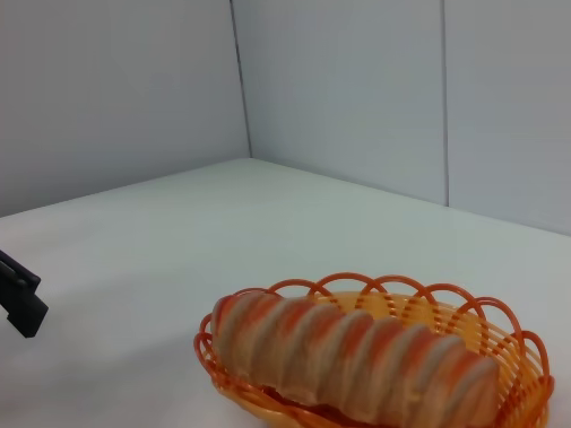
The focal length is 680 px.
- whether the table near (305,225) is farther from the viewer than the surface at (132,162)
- No
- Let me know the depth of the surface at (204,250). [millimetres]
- 649 mm
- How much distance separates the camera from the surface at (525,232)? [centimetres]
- 59.2 cm
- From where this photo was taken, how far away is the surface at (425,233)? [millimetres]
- 620 mm
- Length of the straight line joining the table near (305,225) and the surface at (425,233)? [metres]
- 0.124 m
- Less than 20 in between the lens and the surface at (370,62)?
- No
